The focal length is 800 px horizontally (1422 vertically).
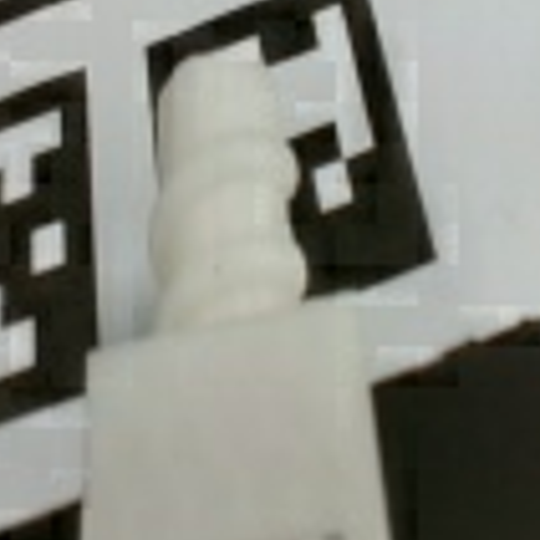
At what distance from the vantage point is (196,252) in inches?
4.47

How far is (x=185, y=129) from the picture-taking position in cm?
12.2

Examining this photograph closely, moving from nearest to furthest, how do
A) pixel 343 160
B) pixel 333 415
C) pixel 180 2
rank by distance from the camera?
pixel 333 415 → pixel 343 160 → pixel 180 2

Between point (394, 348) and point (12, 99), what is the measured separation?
0.087 metres

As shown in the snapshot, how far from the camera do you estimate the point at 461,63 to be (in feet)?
0.534

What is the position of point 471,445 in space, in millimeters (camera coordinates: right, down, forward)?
(32, 16, 133)

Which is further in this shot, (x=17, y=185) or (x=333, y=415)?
(x=17, y=185)

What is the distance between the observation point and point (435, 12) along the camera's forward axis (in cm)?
16.9

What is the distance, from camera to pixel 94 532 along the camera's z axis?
9.5 centimetres

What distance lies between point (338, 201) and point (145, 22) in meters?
0.052

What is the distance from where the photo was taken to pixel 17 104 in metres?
0.170

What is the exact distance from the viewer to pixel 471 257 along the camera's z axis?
146 mm

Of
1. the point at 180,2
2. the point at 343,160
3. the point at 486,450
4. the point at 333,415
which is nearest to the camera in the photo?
the point at 333,415

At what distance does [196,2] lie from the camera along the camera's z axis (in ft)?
0.579

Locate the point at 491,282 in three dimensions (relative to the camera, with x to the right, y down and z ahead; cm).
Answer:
(3.9, 0.1, 14.4)

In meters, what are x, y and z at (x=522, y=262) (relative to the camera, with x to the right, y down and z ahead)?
(0.044, -0.001, 0.145)

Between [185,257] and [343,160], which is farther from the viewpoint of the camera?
[343,160]

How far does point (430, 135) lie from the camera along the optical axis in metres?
0.157

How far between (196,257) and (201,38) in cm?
6.5

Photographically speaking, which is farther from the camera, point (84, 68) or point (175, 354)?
point (84, 68)

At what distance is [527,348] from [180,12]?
0.083 metres

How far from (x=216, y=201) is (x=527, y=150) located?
0.222 ft
